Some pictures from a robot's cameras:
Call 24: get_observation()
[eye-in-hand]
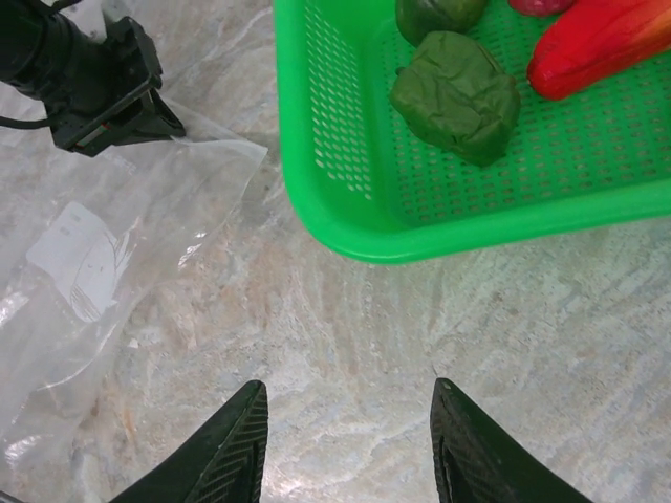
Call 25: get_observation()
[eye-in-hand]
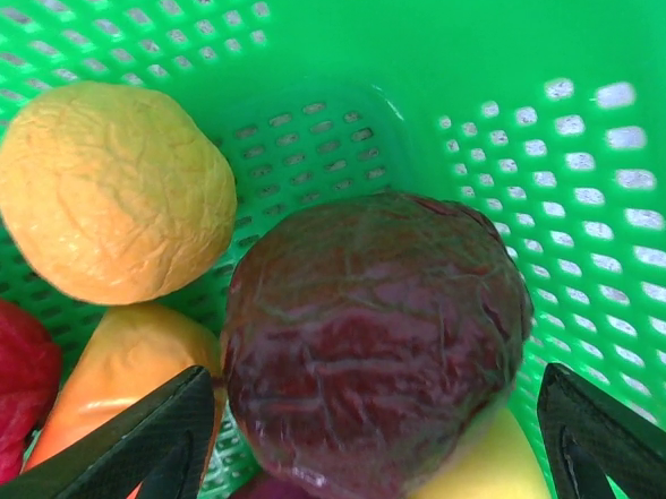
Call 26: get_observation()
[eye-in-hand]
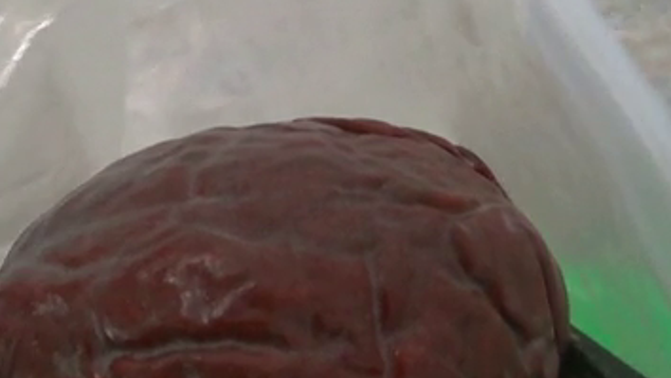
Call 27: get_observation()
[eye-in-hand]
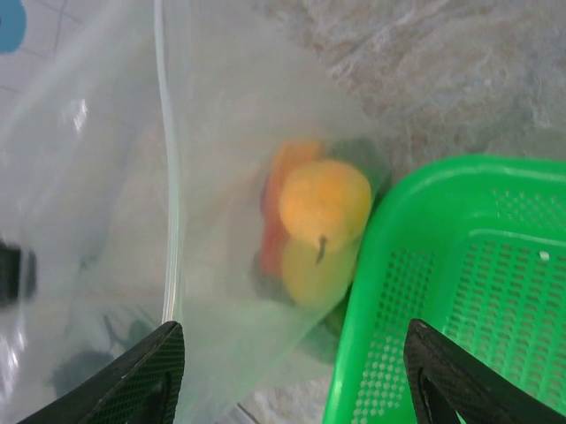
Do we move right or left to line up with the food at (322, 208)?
Right!
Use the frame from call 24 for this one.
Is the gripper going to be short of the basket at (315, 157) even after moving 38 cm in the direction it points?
no
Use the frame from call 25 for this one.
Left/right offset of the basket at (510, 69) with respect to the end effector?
Something like 2.7 cm to the right.
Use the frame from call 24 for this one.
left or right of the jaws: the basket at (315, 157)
Left.
